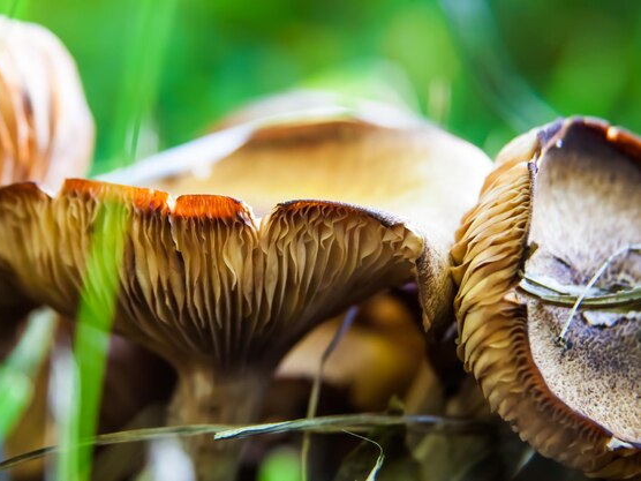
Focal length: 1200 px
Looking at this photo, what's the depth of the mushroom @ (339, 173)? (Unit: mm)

211 millimeters

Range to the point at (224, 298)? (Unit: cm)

18.1 centimeters

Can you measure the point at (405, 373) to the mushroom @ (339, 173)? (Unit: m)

0.037 meters

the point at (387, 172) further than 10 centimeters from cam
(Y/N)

Y

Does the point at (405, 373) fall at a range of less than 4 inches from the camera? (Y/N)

N

